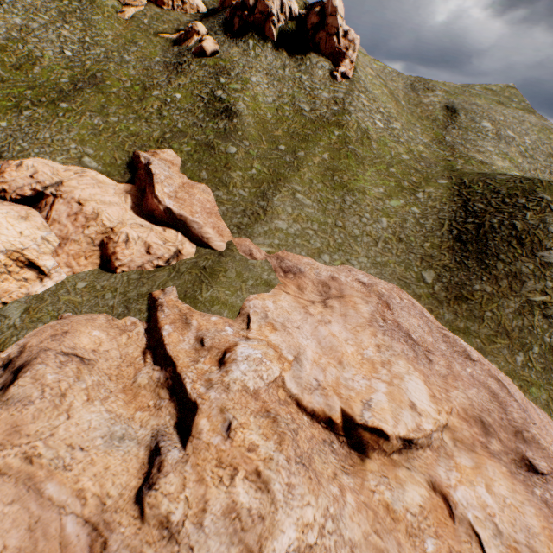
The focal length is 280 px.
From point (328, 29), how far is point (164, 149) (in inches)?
1388

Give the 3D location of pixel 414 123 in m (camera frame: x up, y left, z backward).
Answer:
(27.20, -24.44, -49.03)

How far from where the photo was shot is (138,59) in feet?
148

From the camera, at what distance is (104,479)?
12.1m

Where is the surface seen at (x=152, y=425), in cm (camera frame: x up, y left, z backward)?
(-810, 674, -1503)

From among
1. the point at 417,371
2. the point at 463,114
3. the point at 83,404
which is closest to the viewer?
the point at 83,404

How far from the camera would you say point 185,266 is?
81.1ft

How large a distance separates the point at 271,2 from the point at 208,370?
2274 inches

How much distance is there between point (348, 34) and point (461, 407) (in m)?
57.8

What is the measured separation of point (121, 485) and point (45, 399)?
5.60m

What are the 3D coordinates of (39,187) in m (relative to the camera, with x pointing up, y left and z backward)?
(8.38, 22.24, -25.92)

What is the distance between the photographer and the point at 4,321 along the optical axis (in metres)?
21.1

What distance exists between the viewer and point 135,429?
14.7 m

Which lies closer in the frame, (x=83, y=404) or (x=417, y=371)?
(x=83, y=404)

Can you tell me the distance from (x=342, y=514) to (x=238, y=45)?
60.3 m

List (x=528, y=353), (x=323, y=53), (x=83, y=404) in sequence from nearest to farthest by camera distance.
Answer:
(x=83, y=404), (x=528, y=353), (x=323, y=53)

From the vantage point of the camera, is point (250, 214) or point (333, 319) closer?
point (333, 319)

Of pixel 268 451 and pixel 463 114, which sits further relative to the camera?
pixel 463 114

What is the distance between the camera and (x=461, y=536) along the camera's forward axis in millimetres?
13984

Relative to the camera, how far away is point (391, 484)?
14.9 meters

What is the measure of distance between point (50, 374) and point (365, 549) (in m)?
17.8

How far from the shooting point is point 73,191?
1025 inches

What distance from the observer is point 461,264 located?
27094 millimetres
